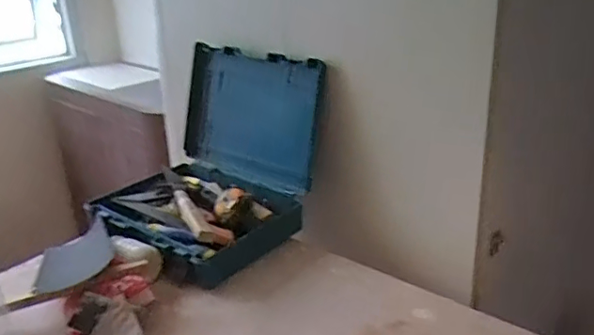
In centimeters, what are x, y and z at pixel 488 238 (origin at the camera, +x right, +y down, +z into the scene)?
(34.6, 12.8, 101.1)

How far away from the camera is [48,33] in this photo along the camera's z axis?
2546mm

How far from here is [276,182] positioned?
128.4 centimetres

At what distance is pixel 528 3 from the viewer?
19.09 inches

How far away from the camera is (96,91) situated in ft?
6.547

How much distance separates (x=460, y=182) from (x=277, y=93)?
19.45 inches

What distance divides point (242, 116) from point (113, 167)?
3.331ft

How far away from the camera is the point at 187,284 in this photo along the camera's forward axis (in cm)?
104.6

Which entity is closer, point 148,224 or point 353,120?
point 353,120

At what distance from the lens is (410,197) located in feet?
3.390

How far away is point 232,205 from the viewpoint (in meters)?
1.154

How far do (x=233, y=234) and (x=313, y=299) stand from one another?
19.3 centimetres

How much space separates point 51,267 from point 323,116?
2.160 ft

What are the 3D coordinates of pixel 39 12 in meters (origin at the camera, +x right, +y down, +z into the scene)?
(-1.144, -0.688, 2.486)

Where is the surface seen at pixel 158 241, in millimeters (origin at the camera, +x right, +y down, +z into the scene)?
(-276, 147, 1112)

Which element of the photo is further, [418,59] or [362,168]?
[362,168]

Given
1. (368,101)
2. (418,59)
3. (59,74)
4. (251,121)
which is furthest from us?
(59,74)

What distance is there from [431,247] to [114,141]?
138.8cm

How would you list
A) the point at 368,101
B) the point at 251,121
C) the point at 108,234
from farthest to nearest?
the point at 251,121 → the point at 108,234 → the point at 368,101

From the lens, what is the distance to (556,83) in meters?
0.660

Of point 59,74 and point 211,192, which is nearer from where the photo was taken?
point 211,192

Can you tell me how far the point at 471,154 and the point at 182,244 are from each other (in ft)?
1.837

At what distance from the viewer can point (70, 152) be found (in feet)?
7.686
